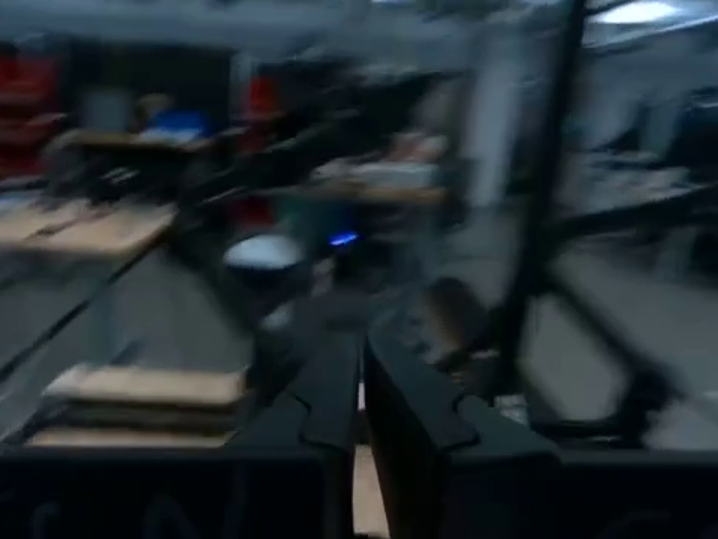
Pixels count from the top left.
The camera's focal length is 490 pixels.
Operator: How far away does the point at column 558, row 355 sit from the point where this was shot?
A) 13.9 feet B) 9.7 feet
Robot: B)
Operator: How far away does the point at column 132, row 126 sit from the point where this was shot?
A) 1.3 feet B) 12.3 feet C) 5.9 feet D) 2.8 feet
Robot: B)
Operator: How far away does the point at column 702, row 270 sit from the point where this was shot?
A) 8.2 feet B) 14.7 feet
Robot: B)
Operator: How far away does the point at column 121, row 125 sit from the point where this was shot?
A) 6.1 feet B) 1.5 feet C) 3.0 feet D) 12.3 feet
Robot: D)
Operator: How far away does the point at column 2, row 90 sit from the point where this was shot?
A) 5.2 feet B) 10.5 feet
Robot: B)
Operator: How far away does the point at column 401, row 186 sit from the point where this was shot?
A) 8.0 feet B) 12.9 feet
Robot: A)
